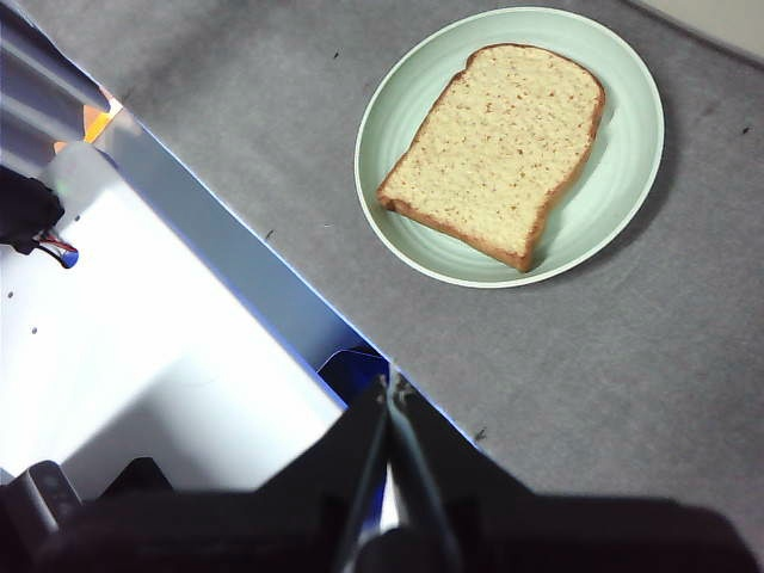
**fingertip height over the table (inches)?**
8.7

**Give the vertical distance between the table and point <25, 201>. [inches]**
1.5

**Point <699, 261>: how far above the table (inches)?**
0.0

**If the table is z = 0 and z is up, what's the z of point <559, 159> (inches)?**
0.9

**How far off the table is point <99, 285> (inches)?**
0.0

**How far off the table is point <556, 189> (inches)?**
0.9

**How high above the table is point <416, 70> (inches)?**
0.9

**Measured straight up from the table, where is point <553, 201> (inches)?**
0.7

